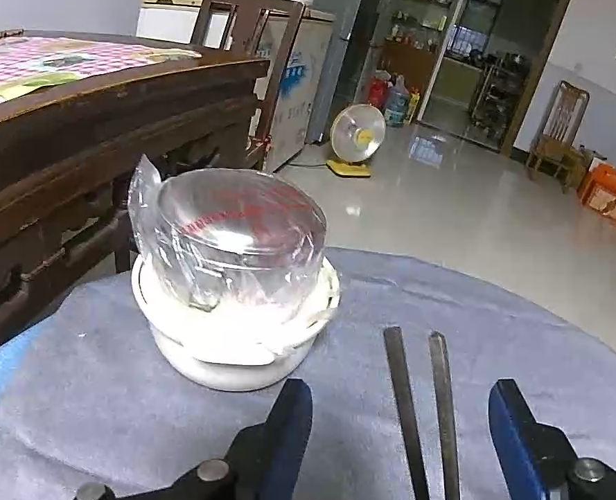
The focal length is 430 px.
* **line length the spot at x=207, y=329 to the grey cloth @ x=121, y=429:** 0.12 meters.
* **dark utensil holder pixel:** Not in view.
* **dist the spot at x=578, y=271 to the spot at x=501, y=71:** 2.90 meters.
* **the spot at x=353, y=77 depth:** 3.00 meters.
